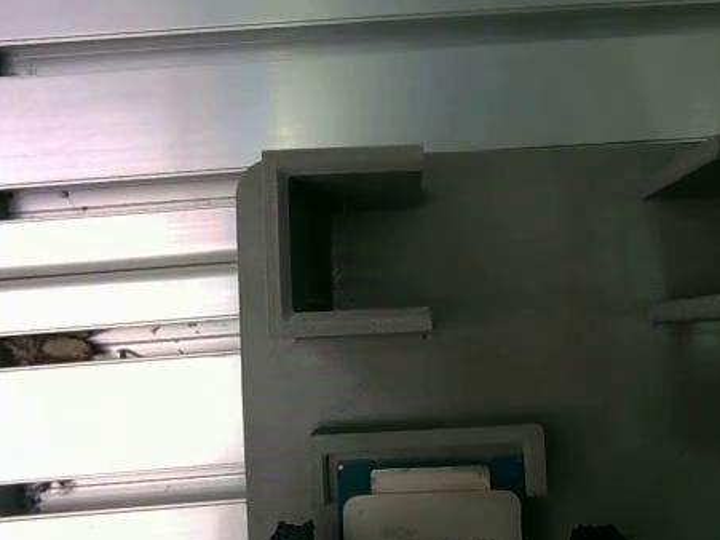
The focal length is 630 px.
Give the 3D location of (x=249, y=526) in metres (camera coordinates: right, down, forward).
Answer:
(-0.028, 0.066, 0.162)

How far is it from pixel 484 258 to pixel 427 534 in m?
0.070

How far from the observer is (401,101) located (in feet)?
0.575

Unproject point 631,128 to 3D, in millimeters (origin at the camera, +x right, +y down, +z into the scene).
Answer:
(75, -39, 171)

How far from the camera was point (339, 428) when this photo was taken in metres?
0.162

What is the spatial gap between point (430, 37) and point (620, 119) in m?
0.057

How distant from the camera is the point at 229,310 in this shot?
17.3cm

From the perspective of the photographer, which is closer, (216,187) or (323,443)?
(323,443)

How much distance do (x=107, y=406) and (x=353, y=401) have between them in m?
0.067

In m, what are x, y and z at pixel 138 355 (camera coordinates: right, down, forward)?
(-0.060, 0.023, 0.176)

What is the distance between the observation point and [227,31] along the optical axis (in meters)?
0.179

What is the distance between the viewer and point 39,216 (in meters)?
0.181

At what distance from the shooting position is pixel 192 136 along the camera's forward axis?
17.7 centimetres

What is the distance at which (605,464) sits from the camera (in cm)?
15.8

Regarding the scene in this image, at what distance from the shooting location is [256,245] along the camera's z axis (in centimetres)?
16.8

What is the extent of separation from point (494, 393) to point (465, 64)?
0.090 meters

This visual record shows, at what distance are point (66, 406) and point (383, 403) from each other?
0.086 meters

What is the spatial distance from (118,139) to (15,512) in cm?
10.5

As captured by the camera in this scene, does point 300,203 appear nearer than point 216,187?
Yes

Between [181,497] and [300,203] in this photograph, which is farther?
[181,497]

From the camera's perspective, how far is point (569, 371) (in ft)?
0.527
